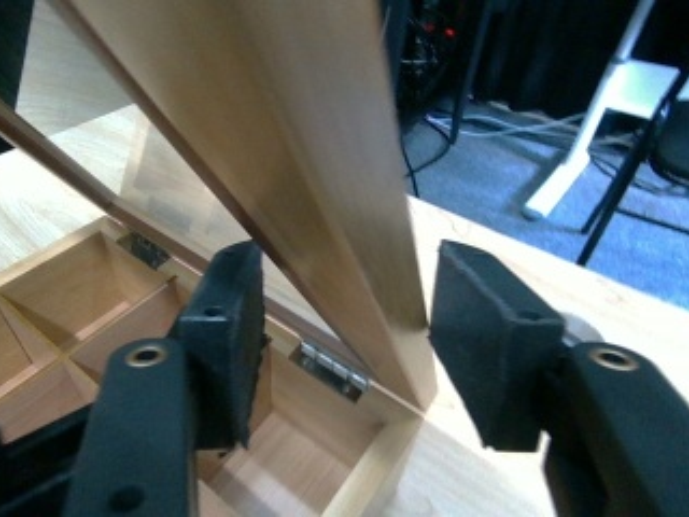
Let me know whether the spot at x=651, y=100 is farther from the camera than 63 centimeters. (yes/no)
yes
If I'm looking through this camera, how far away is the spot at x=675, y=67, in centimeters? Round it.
143 centimeters or so.
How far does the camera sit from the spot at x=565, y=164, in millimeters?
I'd estimate 1678 millimeters.
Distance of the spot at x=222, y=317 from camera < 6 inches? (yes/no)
yes
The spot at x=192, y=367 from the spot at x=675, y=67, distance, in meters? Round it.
1.76 meters or so.
